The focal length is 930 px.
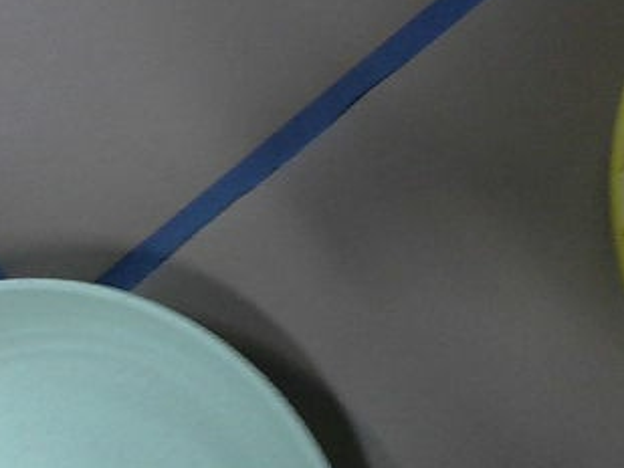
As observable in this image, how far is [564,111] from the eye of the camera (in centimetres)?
28.3

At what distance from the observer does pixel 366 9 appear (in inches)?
11.67

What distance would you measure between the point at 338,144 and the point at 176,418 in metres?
0.100

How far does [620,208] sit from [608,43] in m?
0.055

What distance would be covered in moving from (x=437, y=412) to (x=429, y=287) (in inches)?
1.50

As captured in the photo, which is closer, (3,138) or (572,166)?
(572,166)

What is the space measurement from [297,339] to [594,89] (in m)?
0.120

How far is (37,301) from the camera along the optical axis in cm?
28.8

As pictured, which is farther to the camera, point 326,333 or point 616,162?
point 326,333

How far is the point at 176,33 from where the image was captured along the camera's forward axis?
12.09 inches

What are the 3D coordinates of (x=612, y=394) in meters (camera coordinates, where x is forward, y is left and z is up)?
(0.275, -0.089, -0.048)

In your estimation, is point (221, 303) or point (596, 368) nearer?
point (596, 368)

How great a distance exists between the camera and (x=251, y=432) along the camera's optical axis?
0.285 m

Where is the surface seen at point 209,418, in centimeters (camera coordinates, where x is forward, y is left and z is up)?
(29.2, 3.2, -5.7)

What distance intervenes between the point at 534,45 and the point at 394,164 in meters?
0.057

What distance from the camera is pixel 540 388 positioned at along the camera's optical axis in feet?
0.916

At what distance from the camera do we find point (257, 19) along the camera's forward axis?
30.3cm

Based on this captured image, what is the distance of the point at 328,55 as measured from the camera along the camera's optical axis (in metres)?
0.298

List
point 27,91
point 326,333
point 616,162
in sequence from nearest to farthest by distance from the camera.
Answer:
1. point 616,162
2. point 326,333
3. point 27,91

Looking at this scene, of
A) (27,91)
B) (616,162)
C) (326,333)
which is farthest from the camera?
(27,91)

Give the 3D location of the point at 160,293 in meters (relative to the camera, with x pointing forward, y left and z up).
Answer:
(0.303, 0.049, -0.019)

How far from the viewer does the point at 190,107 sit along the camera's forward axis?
30.5 centimetres
